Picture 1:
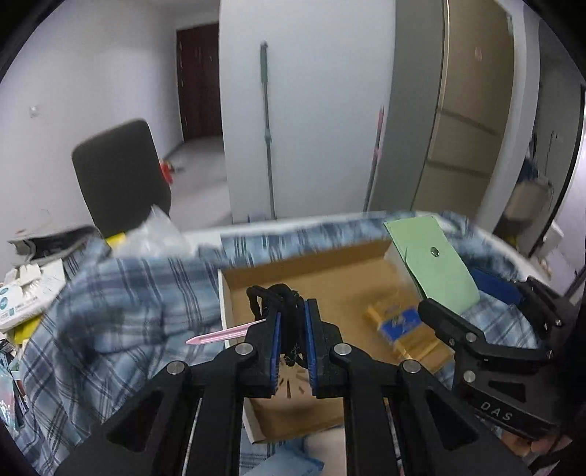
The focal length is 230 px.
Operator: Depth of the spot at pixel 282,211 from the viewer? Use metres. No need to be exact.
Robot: 1.5
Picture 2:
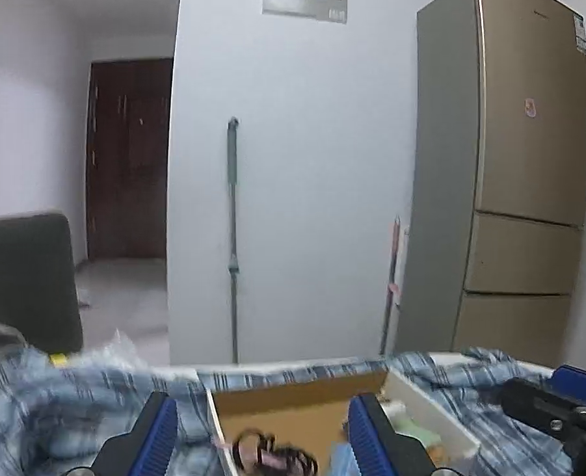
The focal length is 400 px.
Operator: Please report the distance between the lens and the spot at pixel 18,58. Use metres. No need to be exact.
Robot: 2.1
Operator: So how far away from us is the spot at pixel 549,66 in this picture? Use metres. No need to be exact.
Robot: 1.0
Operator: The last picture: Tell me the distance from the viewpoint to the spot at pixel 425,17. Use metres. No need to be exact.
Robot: 1.4
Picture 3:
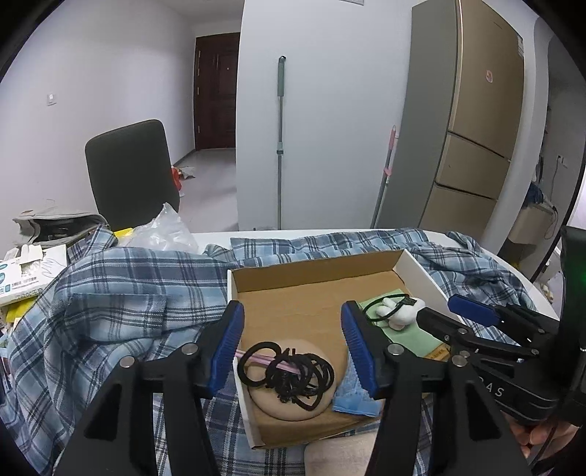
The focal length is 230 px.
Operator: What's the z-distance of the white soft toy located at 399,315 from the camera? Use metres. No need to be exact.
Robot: 0.2
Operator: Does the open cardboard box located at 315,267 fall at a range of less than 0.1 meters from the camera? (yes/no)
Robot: no
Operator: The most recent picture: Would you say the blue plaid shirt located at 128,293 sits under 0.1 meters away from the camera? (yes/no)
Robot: no
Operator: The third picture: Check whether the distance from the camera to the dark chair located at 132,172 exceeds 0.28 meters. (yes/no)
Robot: yes
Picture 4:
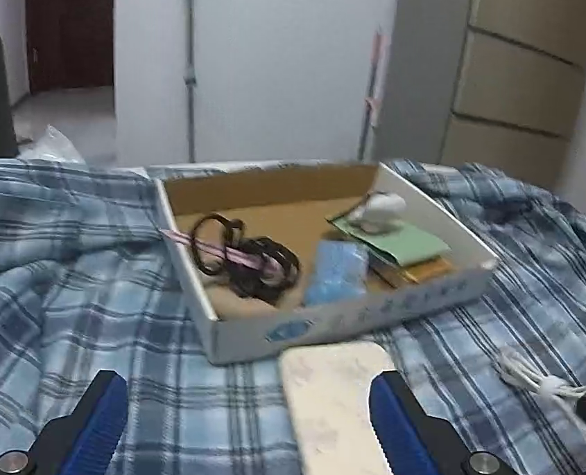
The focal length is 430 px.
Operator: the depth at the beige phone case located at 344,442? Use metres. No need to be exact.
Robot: 0.2
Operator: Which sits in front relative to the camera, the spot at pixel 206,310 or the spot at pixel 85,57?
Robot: spot at pixel 206,310
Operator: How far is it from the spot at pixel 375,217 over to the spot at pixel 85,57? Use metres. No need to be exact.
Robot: 4.0
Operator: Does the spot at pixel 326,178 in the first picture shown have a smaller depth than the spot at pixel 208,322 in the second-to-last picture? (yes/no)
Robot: no
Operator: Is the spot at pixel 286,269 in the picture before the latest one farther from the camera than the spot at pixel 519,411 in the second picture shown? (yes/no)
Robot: yes
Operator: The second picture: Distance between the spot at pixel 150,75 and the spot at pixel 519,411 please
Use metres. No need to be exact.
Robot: 4.3
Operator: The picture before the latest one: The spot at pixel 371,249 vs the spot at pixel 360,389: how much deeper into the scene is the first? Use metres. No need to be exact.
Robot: 0.2
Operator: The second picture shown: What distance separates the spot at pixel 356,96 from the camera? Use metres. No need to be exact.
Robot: 1.5
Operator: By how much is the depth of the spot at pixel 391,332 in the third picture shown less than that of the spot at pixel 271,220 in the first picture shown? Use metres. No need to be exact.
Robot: 1.3
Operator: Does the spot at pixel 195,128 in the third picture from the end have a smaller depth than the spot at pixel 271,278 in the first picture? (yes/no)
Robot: no
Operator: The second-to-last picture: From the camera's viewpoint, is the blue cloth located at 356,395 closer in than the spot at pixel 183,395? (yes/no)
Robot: no
